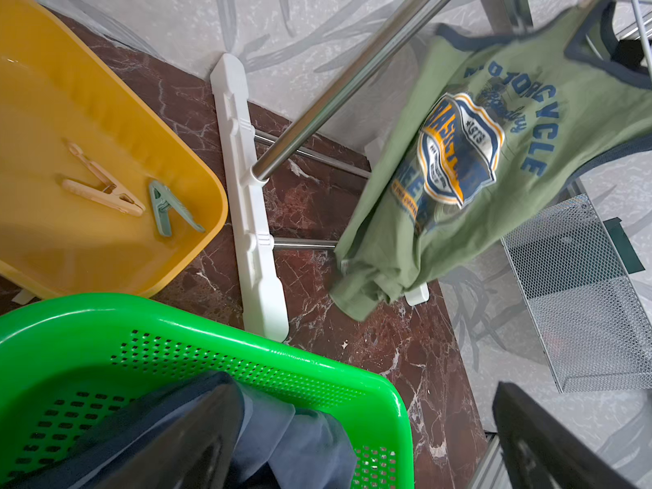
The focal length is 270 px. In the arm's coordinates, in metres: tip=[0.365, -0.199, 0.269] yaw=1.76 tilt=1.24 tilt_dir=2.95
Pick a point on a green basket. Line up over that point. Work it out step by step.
Green basket: pixel (82, 313)
Spot straight below the gripper: (150, 427)
Error right in the picture: about -0.078 m
Error up in the picture: about 0.049 m
Picture right, in the arm's axes = (cos(yaw), sin(yaw)) = (cos(1.76), sin(1.76)) = (-0.188, 0.982)
Picture up, in the arm's axes = (-sin(yaw), cos(yaw)) = (-0.982, -0.188)
Move = error right * picture right + error up * picture up = -0.078 * (-0.188, 0.982) + 0.049 * (-0.982, -0.188) = (-0.033, -0.086) m
New position = tip + move = (0.365, -0.199) + (-0.033, -0.086) = (0.332, -0.285) m
Length of the move = sqrt((-0.033)^2 + (-0.086)^2) = 0.092 m
Lined up already (within 0.02 m)? 0.092 >= 0.02, so no
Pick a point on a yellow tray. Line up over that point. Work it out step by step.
Yellow tray: pixel (40, 85)
Spot straight below the gripper: (150, 427)
Error right in the picture: about -0.186 m
Error up in the picture: about 0.245 m
Picture right, in the arm's axes = (cos(yaw), sin(yaw)) = (cos(1.76), sin(1.76)) = (-0.188, 0.982)
Picture up, in the arm's axes = (-sin(yaw), cos(yaw)) = (-0.982, -0.188)
Move = error right * picture right + error up * picture up = -0.186 * (-0.188, 0.982) + 0.245 * (-0.982, -0.188) = (-0.206, -0.229) m
New position = tip + move = (0.365, -0.199) + (-0.206, -0.229) = (0.159, -0.428) m
Length of the move = sqrt((-0.206)^2 + (-0.229)^2) = 0.308 m
Lined up already (within 0.02 m)? 0.308 >= 0.02, so no
